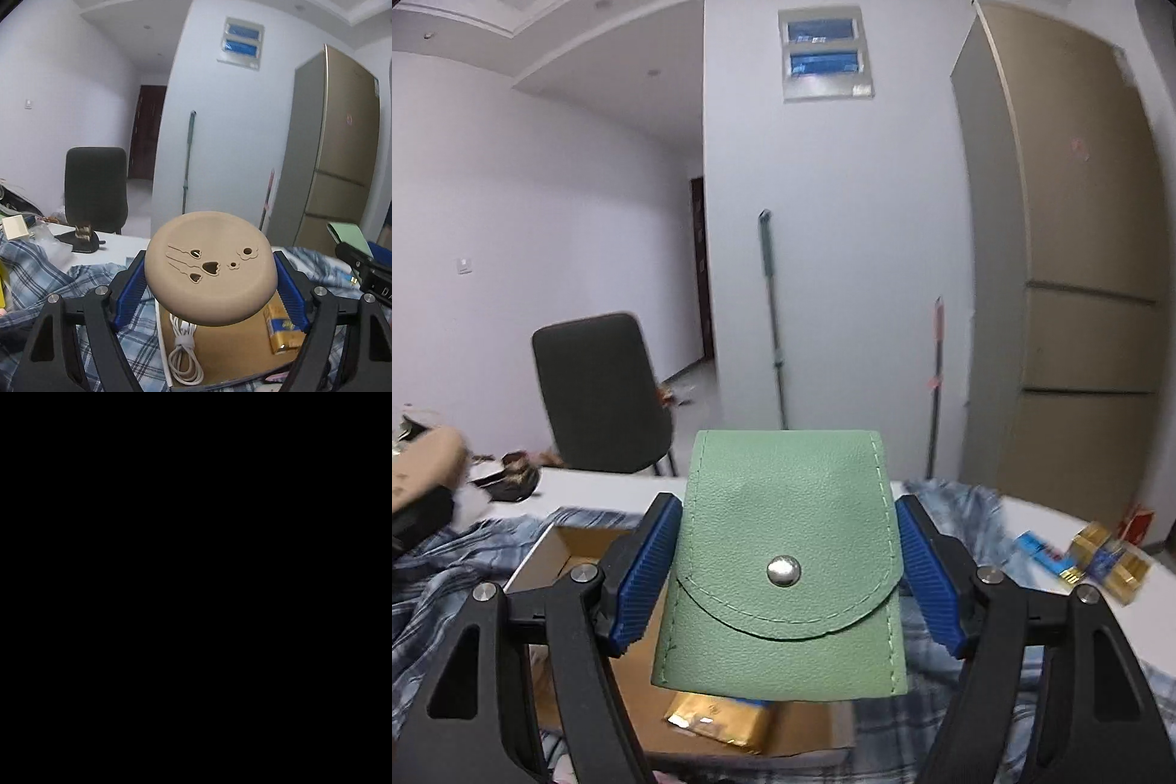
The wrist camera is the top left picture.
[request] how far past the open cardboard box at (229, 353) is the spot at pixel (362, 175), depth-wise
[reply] About 63.9 cm.
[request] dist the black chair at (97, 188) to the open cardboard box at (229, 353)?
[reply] I get 97.0 cm.
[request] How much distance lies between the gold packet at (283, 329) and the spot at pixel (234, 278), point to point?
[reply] ~19.7 cm
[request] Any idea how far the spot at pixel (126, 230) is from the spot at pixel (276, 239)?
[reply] Just about 158.9 cm.
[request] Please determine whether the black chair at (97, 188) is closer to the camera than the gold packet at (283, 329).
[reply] No.
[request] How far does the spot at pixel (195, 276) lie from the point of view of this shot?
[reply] 8.7 cm from the camera.
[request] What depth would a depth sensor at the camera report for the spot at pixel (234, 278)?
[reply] I'd say 8.5 cm.
